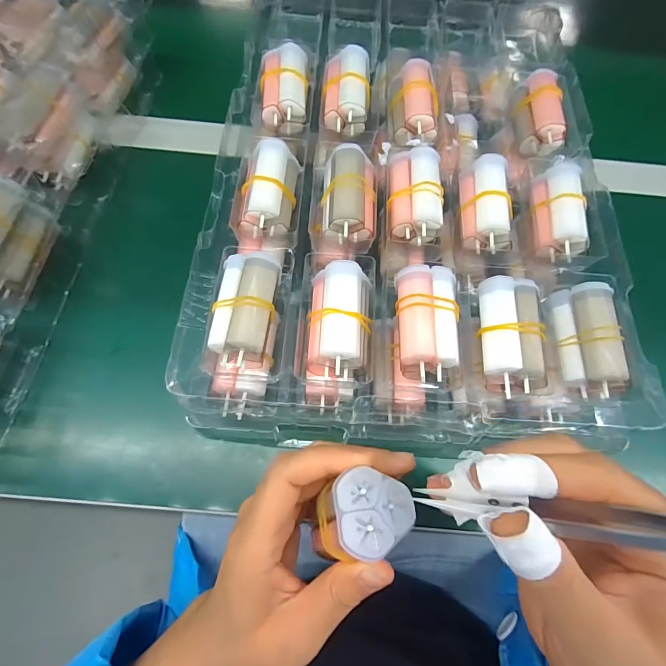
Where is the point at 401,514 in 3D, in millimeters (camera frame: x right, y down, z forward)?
(30, 80, 166)

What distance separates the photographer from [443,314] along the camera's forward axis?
21.9 cm

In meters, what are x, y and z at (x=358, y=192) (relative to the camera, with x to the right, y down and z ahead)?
(0.017, -0.094, 0.253)

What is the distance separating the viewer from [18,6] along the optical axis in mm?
305

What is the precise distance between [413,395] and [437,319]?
5.5 cm

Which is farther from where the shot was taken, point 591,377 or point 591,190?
point 591,190

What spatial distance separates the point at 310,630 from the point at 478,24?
494 mm

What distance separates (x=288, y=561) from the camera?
0.217 m

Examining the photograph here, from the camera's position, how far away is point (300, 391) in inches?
9.70

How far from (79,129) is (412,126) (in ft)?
0.874

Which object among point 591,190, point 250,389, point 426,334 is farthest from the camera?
point 591,190

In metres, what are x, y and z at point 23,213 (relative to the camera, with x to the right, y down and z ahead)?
(-0.213, -0.082, 0.258)

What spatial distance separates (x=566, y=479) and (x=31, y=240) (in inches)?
13.56

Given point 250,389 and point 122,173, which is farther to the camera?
point 122,173

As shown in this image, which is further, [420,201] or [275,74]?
[275,74]

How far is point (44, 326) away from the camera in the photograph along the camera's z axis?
271mm

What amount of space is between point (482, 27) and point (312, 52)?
0.546 ft

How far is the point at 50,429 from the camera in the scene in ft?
0.857

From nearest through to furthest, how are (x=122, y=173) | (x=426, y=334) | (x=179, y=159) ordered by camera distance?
(x=426, y=334) < (x=122, y=173) < (x=179, y=159)

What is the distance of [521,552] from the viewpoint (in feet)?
0.399

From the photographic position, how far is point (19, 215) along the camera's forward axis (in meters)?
0.255

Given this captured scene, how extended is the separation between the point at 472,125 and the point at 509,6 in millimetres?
132

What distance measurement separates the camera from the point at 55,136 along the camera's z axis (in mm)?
282
